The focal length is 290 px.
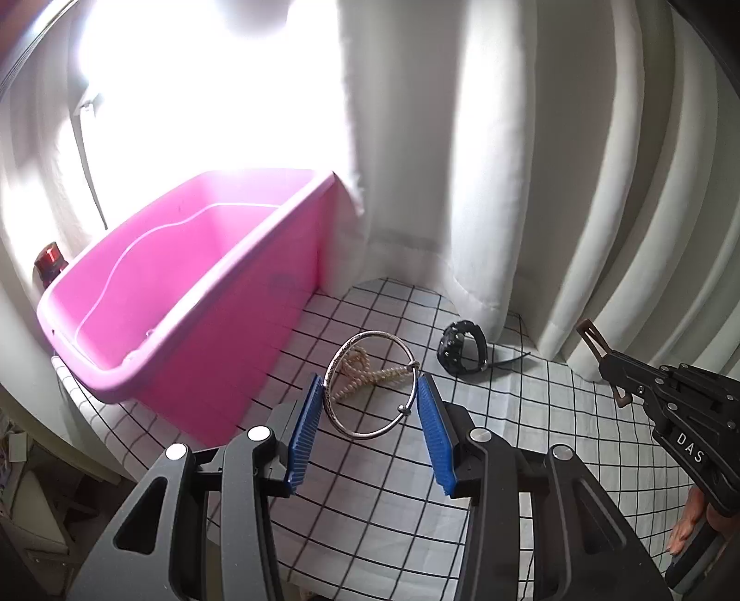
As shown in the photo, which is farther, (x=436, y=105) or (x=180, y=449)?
(x=436, y=105)

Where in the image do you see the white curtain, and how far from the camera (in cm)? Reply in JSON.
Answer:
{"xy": [463, 162], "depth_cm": 28.1}

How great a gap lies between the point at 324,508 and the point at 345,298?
0.967 feet

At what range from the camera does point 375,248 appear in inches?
17.07

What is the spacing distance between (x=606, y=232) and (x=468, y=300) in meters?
0.201

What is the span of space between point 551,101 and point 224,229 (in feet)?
1.688

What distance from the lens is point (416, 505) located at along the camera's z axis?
23.0 cm

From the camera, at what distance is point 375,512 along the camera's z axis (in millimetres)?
225

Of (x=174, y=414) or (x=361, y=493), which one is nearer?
(x=174, y=414)

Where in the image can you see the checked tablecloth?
(532, 444)

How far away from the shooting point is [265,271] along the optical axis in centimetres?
25.1

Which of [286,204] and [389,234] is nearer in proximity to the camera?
[286,204]

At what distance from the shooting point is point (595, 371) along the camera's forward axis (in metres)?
0.316

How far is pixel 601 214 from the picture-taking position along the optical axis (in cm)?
20.9

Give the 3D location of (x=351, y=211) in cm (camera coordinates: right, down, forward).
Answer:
(-2.5, -12.6, 34.9)

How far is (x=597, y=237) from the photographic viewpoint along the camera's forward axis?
224 millimetres

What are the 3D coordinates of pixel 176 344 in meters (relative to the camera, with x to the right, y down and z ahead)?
(-0.115, 0.020, 0.140)

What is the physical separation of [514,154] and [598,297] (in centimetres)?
22.9

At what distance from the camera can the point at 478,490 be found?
64 mm
